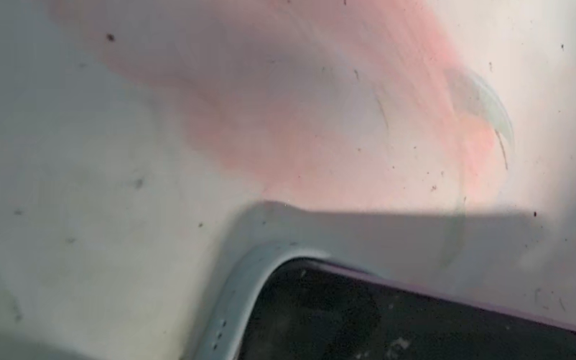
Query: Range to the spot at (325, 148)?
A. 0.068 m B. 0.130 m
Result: B.
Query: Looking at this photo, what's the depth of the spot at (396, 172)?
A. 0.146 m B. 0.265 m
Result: A.
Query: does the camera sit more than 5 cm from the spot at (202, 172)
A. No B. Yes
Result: B.
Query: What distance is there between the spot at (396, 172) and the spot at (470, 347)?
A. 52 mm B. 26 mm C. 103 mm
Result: A.
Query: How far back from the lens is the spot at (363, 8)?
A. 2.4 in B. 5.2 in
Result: B.
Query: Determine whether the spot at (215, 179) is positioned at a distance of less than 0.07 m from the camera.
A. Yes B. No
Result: B.
